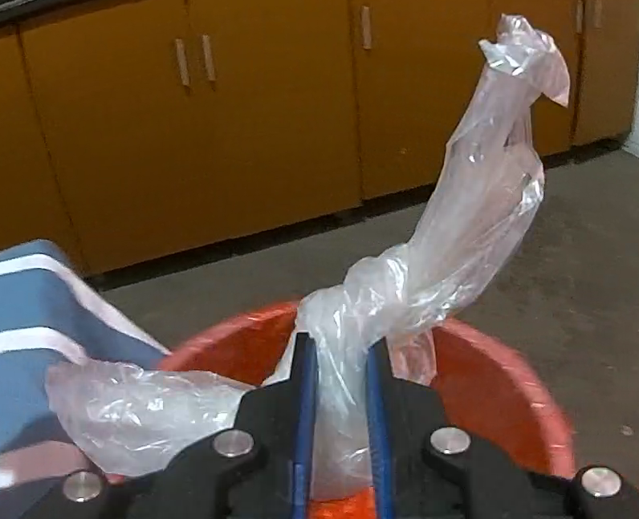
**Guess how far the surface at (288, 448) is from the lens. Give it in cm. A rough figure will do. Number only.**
8

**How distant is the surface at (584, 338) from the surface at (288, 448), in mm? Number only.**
1030

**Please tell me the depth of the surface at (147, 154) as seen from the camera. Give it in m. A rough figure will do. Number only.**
1.08

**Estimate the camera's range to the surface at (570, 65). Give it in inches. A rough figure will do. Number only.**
52

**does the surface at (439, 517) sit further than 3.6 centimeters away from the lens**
Yes

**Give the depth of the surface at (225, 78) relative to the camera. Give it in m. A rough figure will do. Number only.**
1.04

